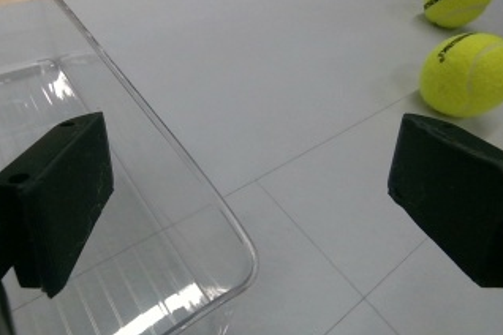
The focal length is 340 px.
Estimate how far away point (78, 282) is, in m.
0.165
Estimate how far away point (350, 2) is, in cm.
42.4
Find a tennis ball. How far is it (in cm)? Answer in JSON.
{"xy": [470, 73], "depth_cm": 25.0}
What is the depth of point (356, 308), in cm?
17.4
